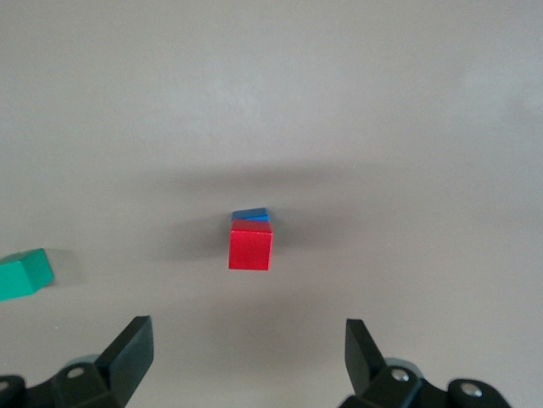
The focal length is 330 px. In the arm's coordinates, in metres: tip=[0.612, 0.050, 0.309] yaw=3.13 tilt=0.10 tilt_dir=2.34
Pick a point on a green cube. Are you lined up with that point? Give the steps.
Green cube: pixel (25, 271)
Going straight down, the gripper lands at: (248, 207)
Error right in the image ≈ -0.291 m
Error up in the image ≈ -0.070 m
Image right, in the arm's axes = (cos(yaw), sin(yaw)) = (cos(3.13), sin(3.13)) = (-1.000, 0.012)
Image up, in the arm's axes = (-sin(yaw), cos(yaw)) = (-0.012, -1.000)
Move = error right × image right + error up × image up = -0.291 × (-1.000, 0.012) + (-0.070) × (-0.012, -1.000) = (0.292, 0.067) m
New position = tip + move = (0.612, 0.050) + (0.292, 0.067) = (0.904, 0.117) m
Length of the move = √(0.292² + 0.067²) = 0.300 m
Lined up (within 0.02 m)? 0.300 ≥ 0.02, so no
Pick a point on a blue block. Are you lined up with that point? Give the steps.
Blue block: pixel (255, 214)
Going straight down, the gripper lands at: (248, 207)
Error right in the image ≈ 0.009 m
Error up in the image ≈ -0.005 m
Image right, in the arm's axes = (cos(yaw), sin(yaw)) = (cos(3.13), sin(3.13)) = (-1.000, 0.012)
Image up, in the arm's axes = (-sin(yaw), cos(yaw)) = (-0.012, -1.000)
Move = error right × image right + error up × image up = 0.009 × (-1.000, 0.012) + (-0.005) × (-0.012, -1.000) = (-0.009, 0.005) m
New position = tip + move = (0.612, 0.050) + (-0.009, 0.005) = (0.603, 0.055) m
Length of the move = √((-0.009)² + 0.005²) = 0.010 m
Lined up (within 0.02 m)? 0.010 < 0.02, so yes
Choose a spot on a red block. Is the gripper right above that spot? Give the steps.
Red block: pixel (251, 237)
Going straight down, the gripper lands at: (248, 207)
Error right in the image ≈ 0.002 m
Error up in the image ≈ -0.018 m
Image right, in the arm's axes = (cos(yaw), sin(yaw)) = (cos(3.13), sin(3.13)) = (-1.000, 0.012)
Image up, in the arm's axes = (-sin(yaw), cos(yaw)) = (-0.012, -1.000)
Move = error right × image right + error up × image up = 0.002 × (-1.000, 0.012) + (-0.018) × (-0.012, -1.000) = (-0.002, 0.018) m
New position = tip + move = (0.612, 0.050) + (-0.002, 0.018) = (0.610, 0.068) m
Length of the move = √((-0.002)² + 0.018²) = 0.018 m
Lined up (within 0.02 m)? 0.018 < 0.02, so yes
